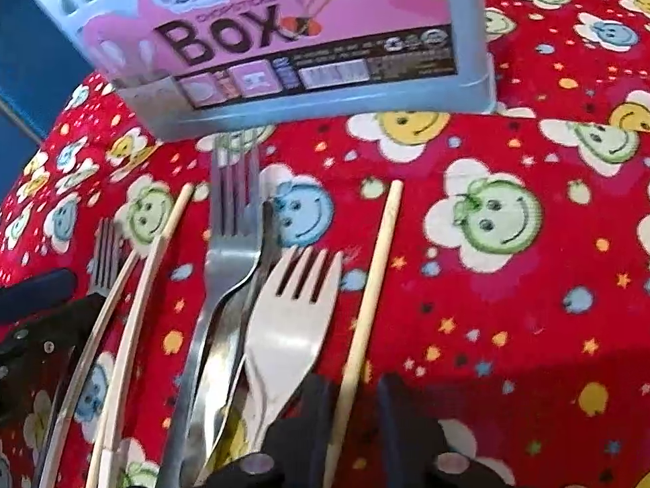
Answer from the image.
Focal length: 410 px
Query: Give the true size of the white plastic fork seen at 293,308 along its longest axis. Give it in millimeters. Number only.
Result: 69
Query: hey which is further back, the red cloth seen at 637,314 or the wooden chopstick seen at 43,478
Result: wooden chopstick
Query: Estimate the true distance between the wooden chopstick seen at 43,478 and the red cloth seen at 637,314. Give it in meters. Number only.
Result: 0.245
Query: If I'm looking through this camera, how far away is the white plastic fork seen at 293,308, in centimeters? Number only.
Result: 13.5
